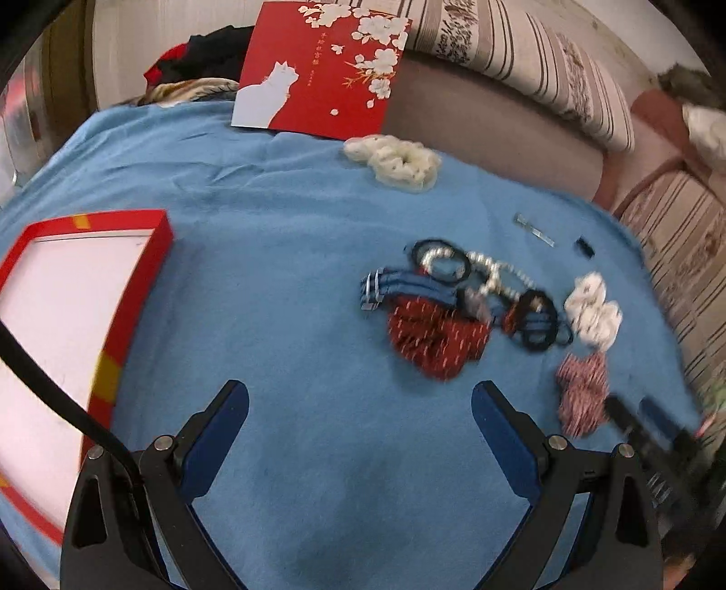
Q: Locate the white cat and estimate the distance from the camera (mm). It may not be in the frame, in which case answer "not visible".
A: column 272, row 95, 317 mm
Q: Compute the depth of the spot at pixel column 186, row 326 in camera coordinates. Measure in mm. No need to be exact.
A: Roughly 166 mm.
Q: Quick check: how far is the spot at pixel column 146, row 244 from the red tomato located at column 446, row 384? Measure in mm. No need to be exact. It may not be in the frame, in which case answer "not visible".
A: not visible
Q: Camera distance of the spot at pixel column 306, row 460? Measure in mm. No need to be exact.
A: Roughly 137 mm.
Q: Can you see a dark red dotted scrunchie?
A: Yes.
